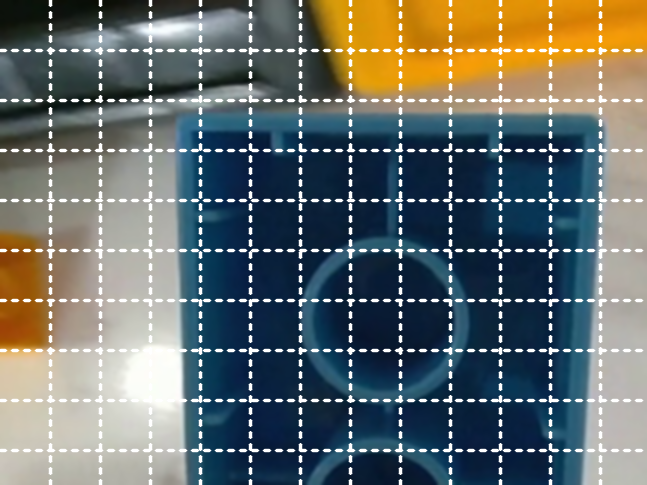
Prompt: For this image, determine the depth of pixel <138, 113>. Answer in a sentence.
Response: Its depth is about 20.8cm.

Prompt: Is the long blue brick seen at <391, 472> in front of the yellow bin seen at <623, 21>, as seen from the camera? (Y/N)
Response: Y.

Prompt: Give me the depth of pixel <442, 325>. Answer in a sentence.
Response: Its depth is about 8.3cm.

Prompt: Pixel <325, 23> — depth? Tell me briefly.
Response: Estimated at 18.3cm.

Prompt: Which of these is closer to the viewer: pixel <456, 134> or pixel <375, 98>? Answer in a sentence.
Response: That would be pixel <456, 134>.

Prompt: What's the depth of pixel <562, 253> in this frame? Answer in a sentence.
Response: I'd estimate 7.6cm.

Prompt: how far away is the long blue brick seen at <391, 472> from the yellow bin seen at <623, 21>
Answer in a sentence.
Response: My estimate is 12.1cm.

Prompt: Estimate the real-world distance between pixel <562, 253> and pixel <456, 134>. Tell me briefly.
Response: About 1.4cm, straight-line.

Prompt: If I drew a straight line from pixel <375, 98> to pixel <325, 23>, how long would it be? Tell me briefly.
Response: Around 4.2cm.

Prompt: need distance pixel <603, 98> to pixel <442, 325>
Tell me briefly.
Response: 13.8cm or so.

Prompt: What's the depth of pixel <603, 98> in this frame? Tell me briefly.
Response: Estimated at 20.4cm.

